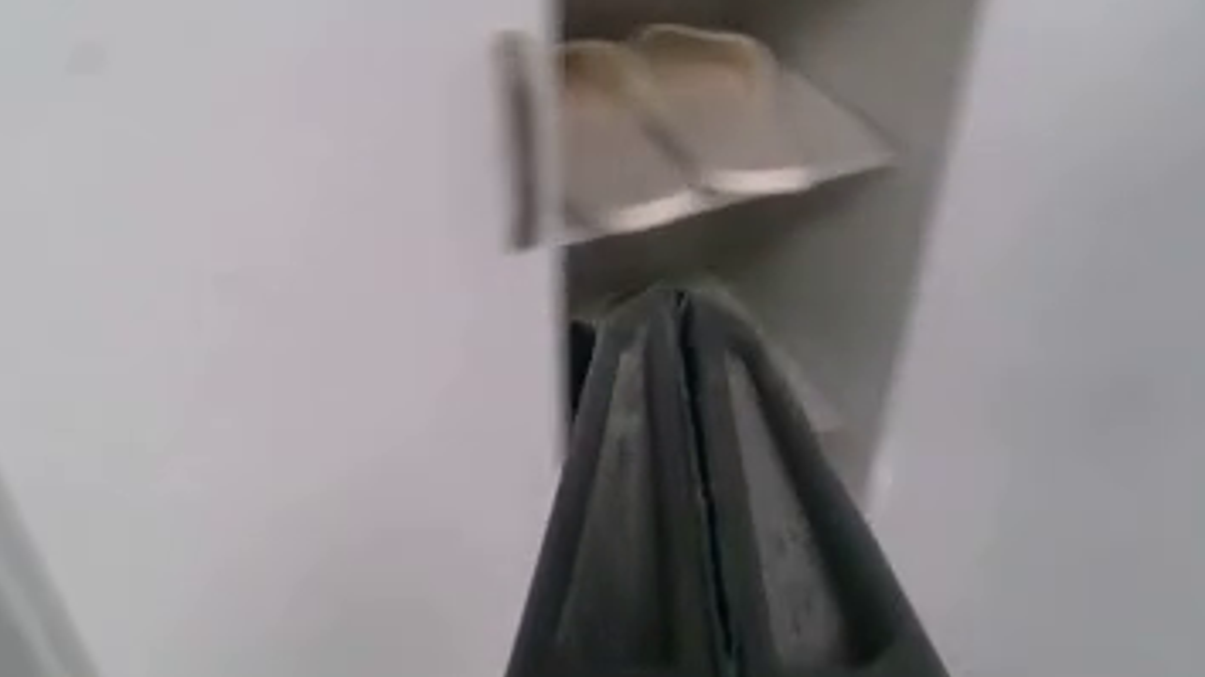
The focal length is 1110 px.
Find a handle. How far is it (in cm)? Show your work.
Position in the image: (519, 52)
Edge pixels: (523, 31), (534, 241)
Size in the image = √((534 - 523)² + (241 - 31)²) = 210 px
True size ≈ 9.0 cm
Depth = focal length × true size / size in the image = 1110 × 9.0 / 210 = 47.6 cm
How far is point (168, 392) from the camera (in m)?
0.46
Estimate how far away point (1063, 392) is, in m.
0.65
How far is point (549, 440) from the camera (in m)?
0.57
